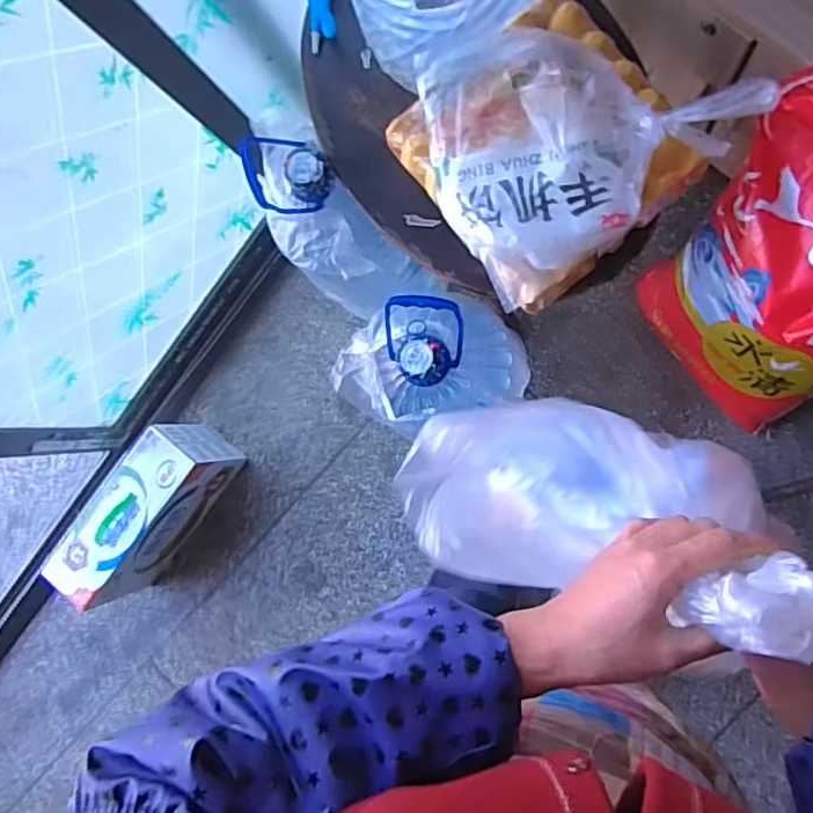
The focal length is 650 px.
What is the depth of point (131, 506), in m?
1.20
